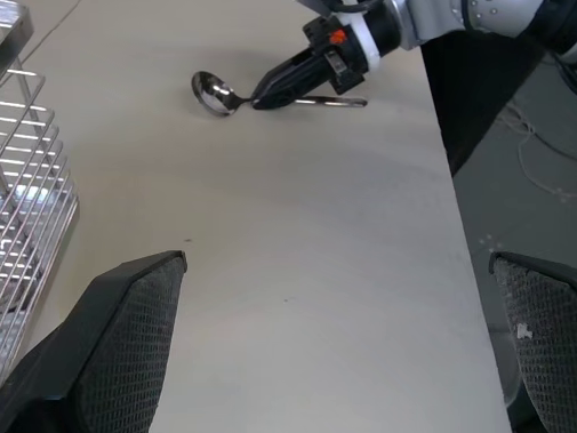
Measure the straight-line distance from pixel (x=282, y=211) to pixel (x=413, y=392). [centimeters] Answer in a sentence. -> The real-world distance between pixel (x=282, y=211) and pixel (x=413, y=392) is approximately 15.2cm.
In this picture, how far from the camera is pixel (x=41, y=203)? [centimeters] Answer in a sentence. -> The distance between the lens and pixel (x=41, y=203) is 24.9cm.
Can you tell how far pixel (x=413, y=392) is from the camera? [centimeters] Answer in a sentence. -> The camera is separated from pixel (x=413, y=392) by 25.5cm.
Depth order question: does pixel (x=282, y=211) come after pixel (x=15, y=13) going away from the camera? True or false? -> True
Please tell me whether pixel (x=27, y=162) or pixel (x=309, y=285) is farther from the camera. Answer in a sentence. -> Between pixel (x=27, y=162) and pixel (x=309, y=285), the more distant from the lens is pixel (x=309, y=285).
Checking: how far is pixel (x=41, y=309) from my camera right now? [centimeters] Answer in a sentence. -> The estimated depth of pixel (x=41, y=309) from the camera is 25.3cm.
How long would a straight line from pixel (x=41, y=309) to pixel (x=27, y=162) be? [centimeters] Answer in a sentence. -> The distance of pixel (x=41, y=309) from pixel (x=27, y=162) is about 8.4cm.
